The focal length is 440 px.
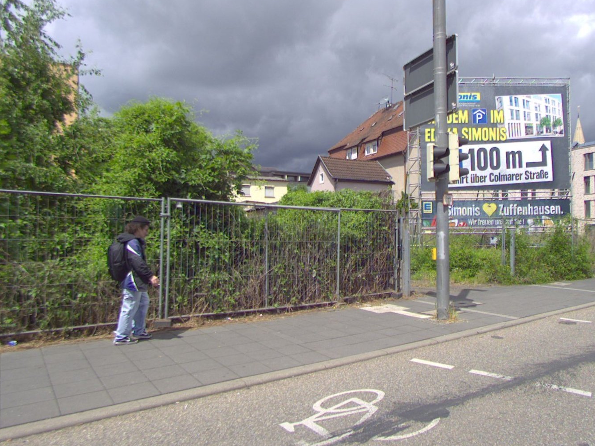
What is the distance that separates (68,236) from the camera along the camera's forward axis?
7.97m

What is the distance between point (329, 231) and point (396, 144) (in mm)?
29951

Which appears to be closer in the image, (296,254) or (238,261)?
(238,261)

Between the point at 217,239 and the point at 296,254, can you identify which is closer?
the point at 217,239

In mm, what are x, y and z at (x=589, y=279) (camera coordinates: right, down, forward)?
(9257, 1706, 13265)

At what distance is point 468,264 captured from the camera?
14.3 m

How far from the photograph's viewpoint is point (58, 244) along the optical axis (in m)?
7.84

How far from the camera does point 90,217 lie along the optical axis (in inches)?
320

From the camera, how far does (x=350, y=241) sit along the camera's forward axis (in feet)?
30.9

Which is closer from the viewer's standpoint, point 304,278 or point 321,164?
point 304,278

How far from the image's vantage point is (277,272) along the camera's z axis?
814cm

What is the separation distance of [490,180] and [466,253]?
3.98 m

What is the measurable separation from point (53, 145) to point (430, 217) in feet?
42.6

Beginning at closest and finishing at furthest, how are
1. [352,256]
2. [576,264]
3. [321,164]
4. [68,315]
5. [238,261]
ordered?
1. [68,315]
2. [238,261]
3. [352,256]
4. [576,264]
5. [321,164]

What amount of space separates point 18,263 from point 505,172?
52.3 ft

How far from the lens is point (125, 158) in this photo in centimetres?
790

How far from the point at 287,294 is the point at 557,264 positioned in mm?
10342

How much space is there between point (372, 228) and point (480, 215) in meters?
9.05

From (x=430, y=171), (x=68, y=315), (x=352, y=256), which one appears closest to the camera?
(x=68, y=315)

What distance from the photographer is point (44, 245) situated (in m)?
7.60

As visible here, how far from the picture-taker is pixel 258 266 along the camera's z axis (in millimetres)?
8073

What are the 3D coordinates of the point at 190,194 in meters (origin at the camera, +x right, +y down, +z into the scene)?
(-1.83, -0.46, 7.75)

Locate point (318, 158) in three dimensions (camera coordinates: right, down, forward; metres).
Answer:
(1.50, -4.23, 30.31)
